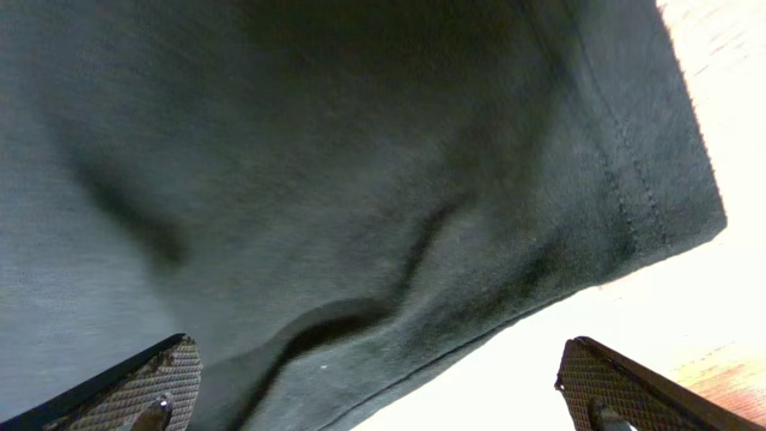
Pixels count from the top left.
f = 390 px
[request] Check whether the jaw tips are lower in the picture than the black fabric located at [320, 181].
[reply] yes
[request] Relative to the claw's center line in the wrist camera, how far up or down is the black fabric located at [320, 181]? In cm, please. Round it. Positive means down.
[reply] -4
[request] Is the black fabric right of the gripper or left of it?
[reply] left
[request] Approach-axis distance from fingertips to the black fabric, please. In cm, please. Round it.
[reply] 2
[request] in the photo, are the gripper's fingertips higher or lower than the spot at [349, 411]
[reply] higher
